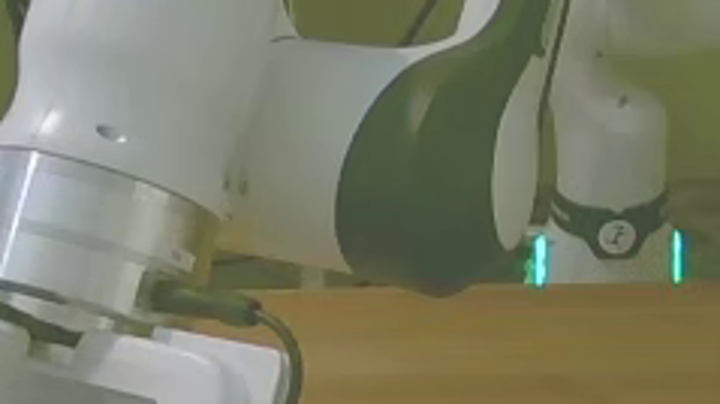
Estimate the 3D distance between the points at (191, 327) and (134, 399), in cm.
3.1
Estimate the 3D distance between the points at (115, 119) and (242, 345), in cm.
8.9
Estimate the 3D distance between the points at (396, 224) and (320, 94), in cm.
6.1
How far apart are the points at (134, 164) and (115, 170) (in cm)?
0.9
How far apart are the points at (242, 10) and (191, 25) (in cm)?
2.2
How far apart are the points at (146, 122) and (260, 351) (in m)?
0.091
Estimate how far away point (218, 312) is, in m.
0.388
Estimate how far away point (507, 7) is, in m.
0.493
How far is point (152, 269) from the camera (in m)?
0.398
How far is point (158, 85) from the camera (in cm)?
39.7
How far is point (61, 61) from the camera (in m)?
0.396
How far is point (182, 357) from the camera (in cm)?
37.4
